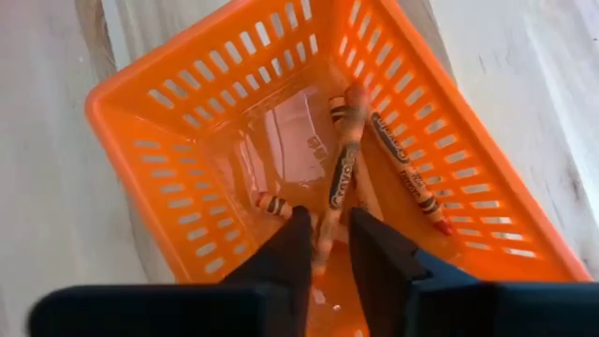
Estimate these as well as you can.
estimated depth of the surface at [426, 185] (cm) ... 14.3
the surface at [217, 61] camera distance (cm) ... 12.4
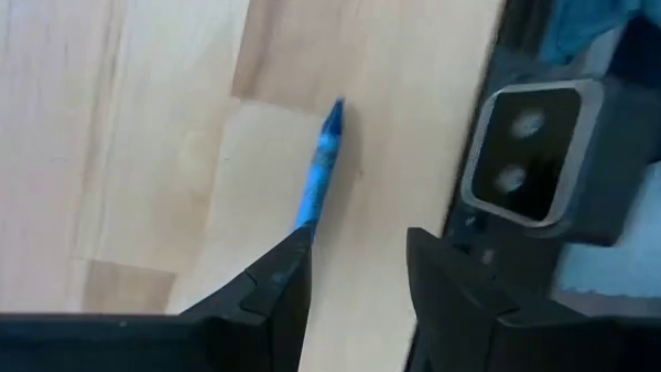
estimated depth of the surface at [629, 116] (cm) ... 9.6
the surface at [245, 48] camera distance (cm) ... 12.8
